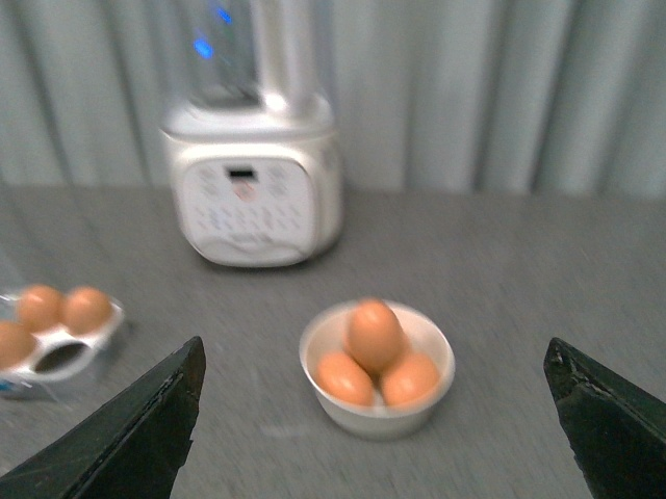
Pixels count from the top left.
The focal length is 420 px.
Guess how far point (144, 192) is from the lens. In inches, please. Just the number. 28.8
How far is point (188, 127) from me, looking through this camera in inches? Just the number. 17.3
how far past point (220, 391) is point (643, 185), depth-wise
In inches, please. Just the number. 13.2
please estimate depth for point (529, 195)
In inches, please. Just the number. 27.2
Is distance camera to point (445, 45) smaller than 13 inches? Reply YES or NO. NO
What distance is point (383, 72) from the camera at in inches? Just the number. 25.1
